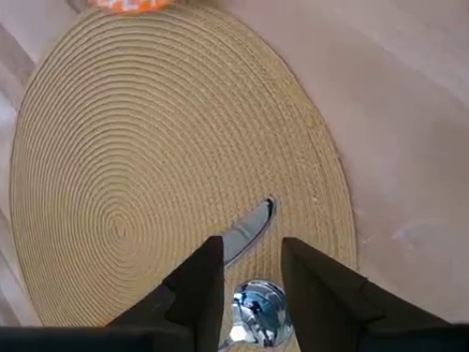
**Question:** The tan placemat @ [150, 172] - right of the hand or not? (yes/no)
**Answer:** No

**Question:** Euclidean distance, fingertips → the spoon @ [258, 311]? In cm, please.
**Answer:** 10.9 cm

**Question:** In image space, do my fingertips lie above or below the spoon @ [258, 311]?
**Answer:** Above

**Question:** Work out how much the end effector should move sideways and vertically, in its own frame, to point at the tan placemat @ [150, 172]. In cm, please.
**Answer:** 6.6 cm left, 2.2 cm down

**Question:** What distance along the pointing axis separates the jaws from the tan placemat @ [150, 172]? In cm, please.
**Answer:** 16.1 cm

